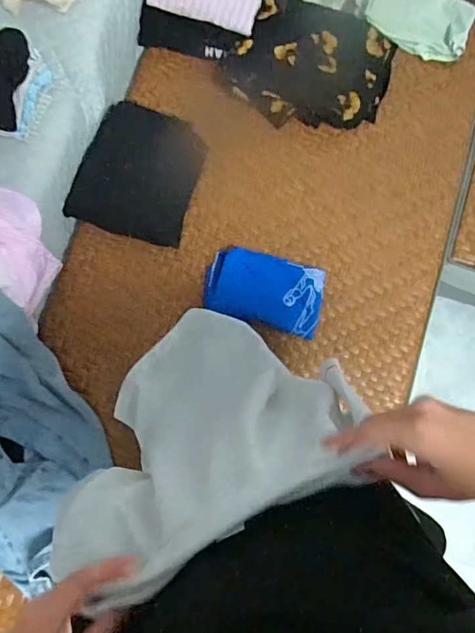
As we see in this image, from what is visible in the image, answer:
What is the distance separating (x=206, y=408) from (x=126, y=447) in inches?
7.44

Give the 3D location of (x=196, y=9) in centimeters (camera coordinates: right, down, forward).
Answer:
(-7.5, -56.4, 89.5)

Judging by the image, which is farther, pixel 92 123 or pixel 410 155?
pixel 410 155

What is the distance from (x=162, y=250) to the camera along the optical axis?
2.955 feet

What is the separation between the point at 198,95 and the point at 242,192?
0.719 ft

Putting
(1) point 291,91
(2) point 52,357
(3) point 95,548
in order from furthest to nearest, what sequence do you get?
(1) point 291,91 > (2) point 52,357 > (3) point 95,548

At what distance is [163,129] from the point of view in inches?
34.87

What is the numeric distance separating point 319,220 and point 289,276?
0.141 metres

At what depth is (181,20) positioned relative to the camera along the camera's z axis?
909mm

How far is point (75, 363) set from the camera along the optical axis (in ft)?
2.837

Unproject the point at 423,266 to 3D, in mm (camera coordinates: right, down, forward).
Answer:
(355, -96, 904)

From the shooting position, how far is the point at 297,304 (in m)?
0.866

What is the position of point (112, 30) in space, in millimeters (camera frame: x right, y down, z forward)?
(-214, -492, 842)

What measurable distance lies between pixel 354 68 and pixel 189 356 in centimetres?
63.6

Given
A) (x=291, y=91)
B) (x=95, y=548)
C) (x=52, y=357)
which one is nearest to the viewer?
(x=95, y=548)

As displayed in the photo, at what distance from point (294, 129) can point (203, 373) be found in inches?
19.93

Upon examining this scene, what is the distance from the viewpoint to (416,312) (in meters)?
0.896

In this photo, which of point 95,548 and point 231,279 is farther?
point 231,279

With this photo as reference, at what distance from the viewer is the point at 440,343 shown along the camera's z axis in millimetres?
1247

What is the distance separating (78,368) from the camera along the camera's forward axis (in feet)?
2.833

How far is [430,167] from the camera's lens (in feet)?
3.067

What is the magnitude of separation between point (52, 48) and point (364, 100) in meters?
0.560

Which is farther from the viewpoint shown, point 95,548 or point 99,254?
point 99,254
